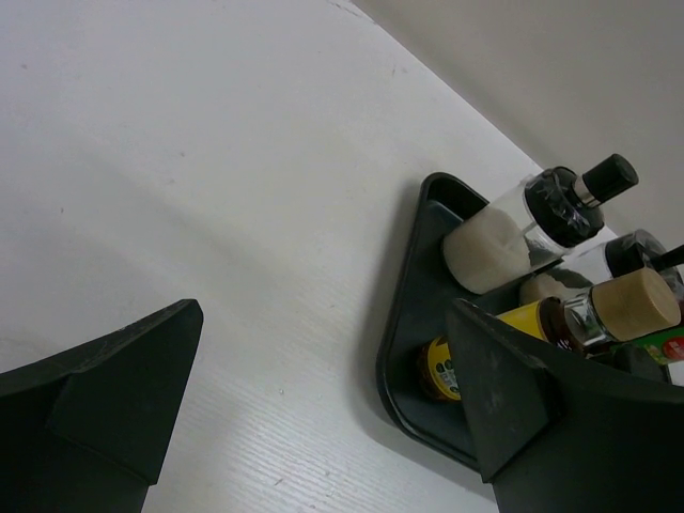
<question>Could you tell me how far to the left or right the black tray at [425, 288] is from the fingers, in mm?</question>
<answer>78 millimetres right</answer>
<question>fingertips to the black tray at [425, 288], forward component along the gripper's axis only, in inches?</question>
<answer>roughly 4.5 inches</answer>
